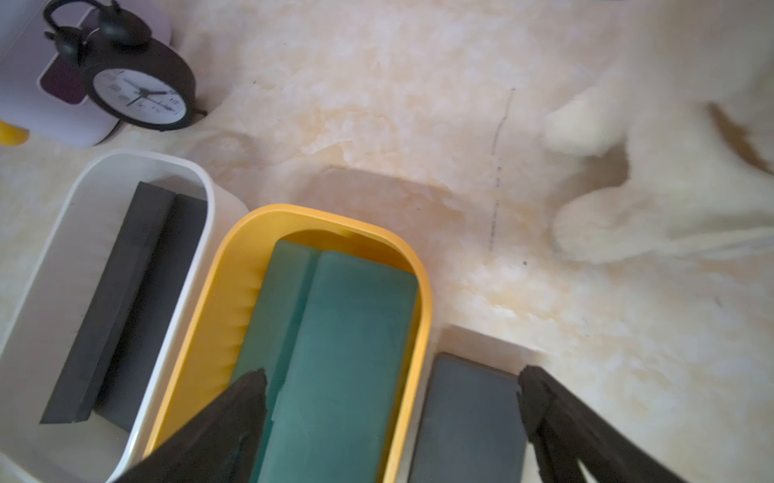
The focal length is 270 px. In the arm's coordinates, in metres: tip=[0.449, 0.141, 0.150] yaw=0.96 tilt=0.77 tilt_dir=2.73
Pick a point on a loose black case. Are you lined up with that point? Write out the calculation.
Loose black case: at (469, 418)
Spot straight below the gripper: (413, 364)
Offset right in the image ≈ 0.033 m
Offset up in the image ≈ -0.037 m
Image right, in the arm's axes = (cos(yaw), sin(yaw)) = (cos(0.96), sin(0.96)) = (0.574, 0.819)
Image up, in the arm's axes = (-sin(yaw), cos(yaw)) = (-0.819, 0.574)
Move = offset right * image right + offset up * image up = 0.033 * (0.574, 0.819) + (-0.037) * (-0.819, 0.574) = (0.049, 0.006) m
Goal = tip + move = (0.449, 0.141) + (0.049, 0.006) = (0.498, 0.147) m
Distance to move = sqrt(0.049^2 + 0.006^2) = 0.049 m
Lined up (within 0.02 m)? 0.049 >= 0.02, so no
